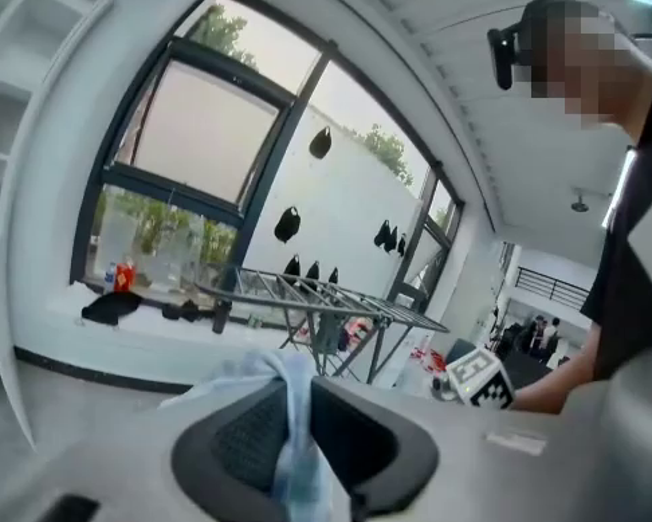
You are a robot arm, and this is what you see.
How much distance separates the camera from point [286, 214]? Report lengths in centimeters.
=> About 134.9 cm.
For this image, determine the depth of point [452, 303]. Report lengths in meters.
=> About 2.463 m.
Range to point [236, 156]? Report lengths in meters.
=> About 1.105 m.
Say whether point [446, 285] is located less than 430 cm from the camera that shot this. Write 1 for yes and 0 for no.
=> 1
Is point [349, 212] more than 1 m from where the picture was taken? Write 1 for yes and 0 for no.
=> 1
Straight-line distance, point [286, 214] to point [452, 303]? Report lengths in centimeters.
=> About 238.5 cm.
